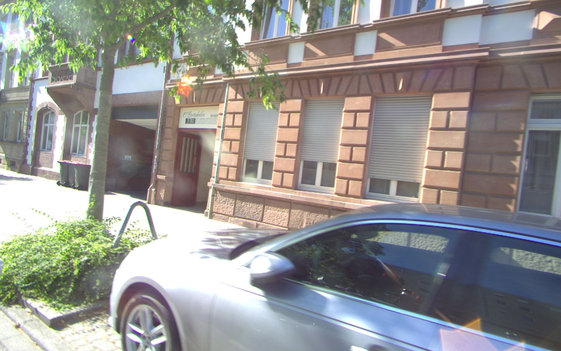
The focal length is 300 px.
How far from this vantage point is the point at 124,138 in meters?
13.8

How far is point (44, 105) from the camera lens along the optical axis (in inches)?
644

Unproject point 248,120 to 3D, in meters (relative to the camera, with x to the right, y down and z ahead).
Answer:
(-0.95, -1.55, 8.88)

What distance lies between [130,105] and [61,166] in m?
6.23

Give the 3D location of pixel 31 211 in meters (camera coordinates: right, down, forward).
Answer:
(-6.26, 0.87, 7.59)

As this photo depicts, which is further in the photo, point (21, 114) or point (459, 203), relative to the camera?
point (21, 114)

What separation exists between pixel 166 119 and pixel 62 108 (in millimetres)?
7717

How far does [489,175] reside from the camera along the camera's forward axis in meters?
5.62

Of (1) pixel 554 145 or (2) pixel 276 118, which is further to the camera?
(2) pixel 276 118

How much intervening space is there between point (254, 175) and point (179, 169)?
11.5ft

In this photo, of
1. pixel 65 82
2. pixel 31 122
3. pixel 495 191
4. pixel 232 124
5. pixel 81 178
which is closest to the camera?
pixel 495 191

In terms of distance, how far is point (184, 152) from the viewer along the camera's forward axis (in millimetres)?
11217

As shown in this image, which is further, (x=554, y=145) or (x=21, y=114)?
(x=21, y=114)

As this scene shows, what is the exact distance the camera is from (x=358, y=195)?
267 inches

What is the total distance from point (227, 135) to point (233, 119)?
20.0 inches

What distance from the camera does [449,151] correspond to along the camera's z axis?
232 inches

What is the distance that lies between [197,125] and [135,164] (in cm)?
579

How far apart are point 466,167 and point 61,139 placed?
17.4 meters

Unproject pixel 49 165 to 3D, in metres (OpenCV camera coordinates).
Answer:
(-12.06, -0.48, 15.84)

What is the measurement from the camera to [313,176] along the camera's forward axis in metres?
8.04

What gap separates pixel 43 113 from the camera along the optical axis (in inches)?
657

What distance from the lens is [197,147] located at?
11655 millimetres

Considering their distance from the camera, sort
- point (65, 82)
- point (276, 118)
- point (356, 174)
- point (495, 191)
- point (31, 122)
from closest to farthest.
point (495, 191) → point (356, 174) → point (276, 118) → point (65, 82) → point (31, 122)
